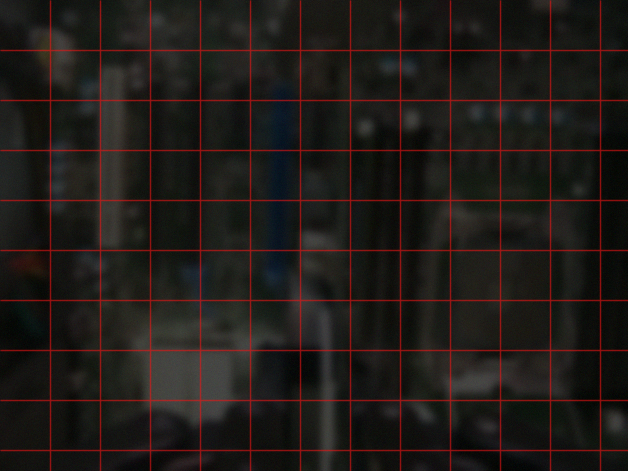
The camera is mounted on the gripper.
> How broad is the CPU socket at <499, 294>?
3.0 inches
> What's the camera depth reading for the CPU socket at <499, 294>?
11.0 inches
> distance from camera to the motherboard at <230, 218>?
10.8 inches
